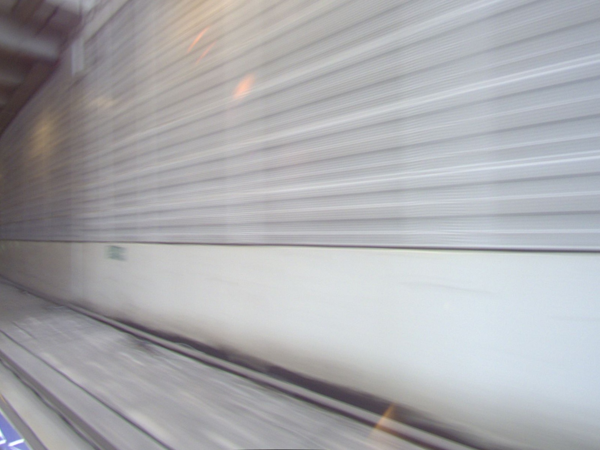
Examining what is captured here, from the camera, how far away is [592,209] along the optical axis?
2.10 meters

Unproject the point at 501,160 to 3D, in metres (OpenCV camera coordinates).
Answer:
(1.24, -0.39, 2.36)

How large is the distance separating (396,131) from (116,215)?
4.65 m

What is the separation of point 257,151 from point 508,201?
2225 millimetres

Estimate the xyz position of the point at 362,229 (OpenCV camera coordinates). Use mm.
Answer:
(481, 35, 2923)

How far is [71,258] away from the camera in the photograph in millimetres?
7109

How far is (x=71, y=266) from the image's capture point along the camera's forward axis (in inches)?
279

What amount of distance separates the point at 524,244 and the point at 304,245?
1628mm

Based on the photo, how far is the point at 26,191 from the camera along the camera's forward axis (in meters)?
9.62

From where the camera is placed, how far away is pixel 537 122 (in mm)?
2230

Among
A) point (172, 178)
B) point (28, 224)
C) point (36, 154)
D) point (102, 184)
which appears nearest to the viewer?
point (172, 178)

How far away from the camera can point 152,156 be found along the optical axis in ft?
16.2

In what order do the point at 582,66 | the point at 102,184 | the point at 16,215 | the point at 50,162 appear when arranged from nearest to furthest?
the point at 582,66
the point at 102,184
the point at 50,162
the point at 16,215

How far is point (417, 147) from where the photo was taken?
2.65m

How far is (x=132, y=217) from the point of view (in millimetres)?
5354

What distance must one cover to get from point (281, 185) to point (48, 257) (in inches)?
284

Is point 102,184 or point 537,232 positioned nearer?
point 537,232

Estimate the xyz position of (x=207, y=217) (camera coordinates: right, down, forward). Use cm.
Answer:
(-105, -8, 420)

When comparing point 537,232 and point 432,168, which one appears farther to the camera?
point 432,168

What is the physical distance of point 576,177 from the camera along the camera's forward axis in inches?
83.5

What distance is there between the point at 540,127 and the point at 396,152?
873 millimetres

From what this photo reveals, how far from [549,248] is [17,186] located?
1277cm

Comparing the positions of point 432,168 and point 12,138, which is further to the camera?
point 12,138
